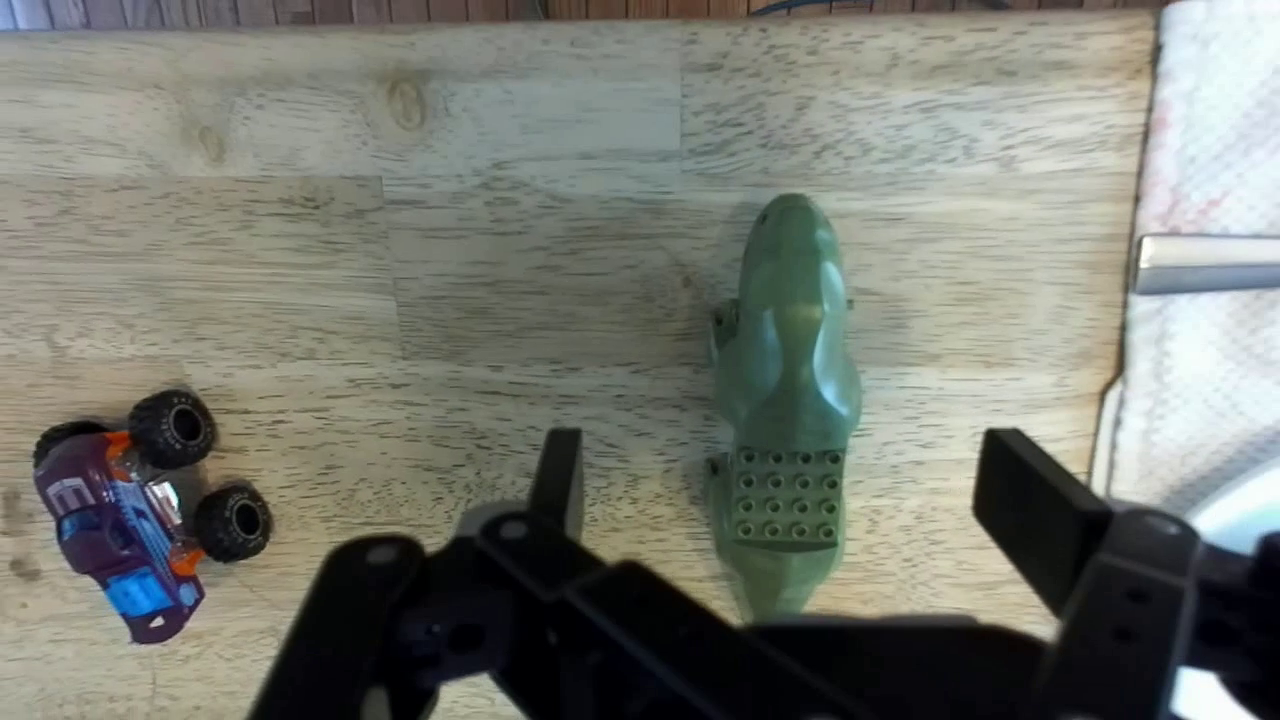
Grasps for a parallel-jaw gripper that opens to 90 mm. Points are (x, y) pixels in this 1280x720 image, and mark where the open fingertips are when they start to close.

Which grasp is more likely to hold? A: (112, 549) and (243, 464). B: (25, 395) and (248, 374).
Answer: A

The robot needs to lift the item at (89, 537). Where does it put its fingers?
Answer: [[55, 408], [231, 595]]

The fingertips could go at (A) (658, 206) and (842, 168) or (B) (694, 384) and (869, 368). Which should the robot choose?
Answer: B

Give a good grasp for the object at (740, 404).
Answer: [[681, 407], [879, 412]]

